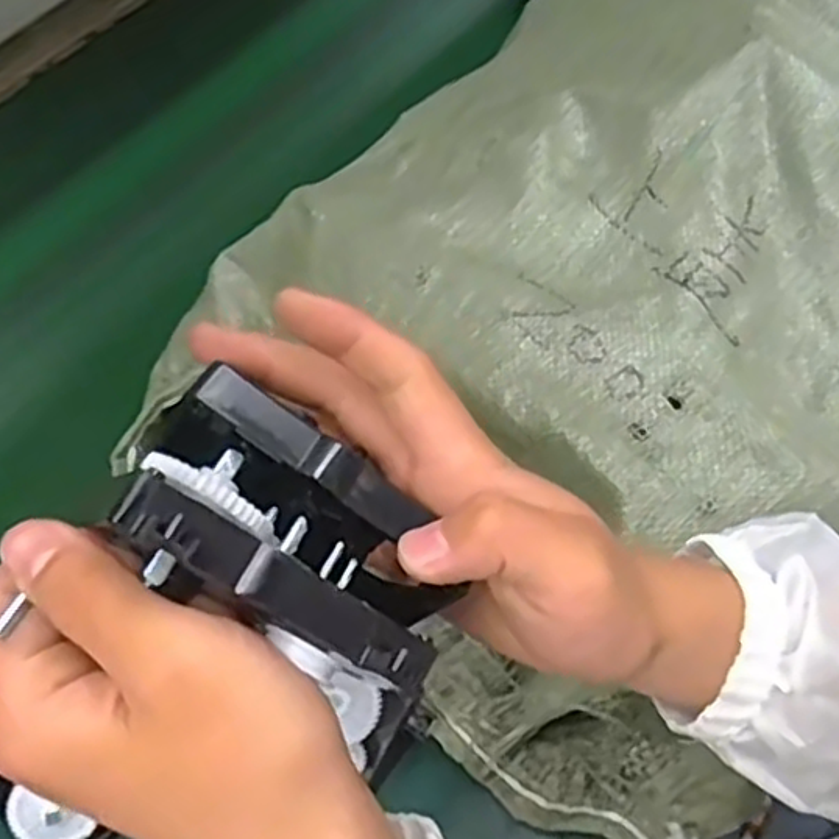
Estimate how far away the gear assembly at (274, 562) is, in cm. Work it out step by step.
Edges: (157, 430), (431, 668)
Real size ≈ 10.8 cm
Apparent size = √((431 - 157)² + (668 - 430)²) = 363 px
Focal length ≈ 920 px
Distance from the camera = focal length · real size / apparent size = 920 · 10.8 / 363 = 27.4 cm
